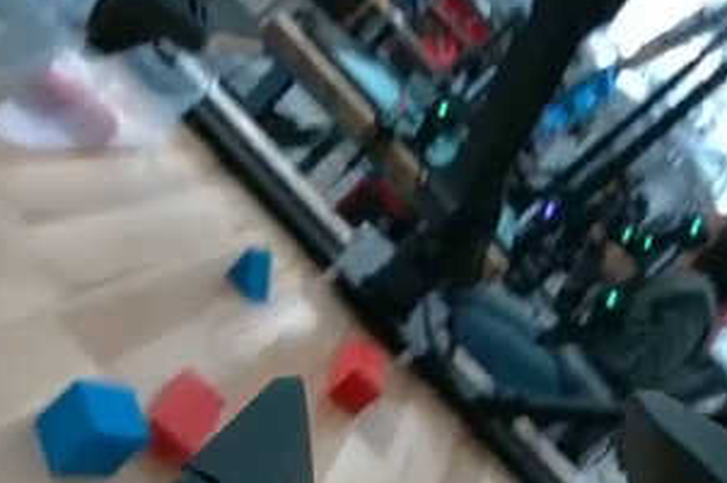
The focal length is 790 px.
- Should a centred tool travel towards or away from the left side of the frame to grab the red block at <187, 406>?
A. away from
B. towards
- B.
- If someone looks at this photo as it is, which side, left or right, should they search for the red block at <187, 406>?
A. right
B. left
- B.
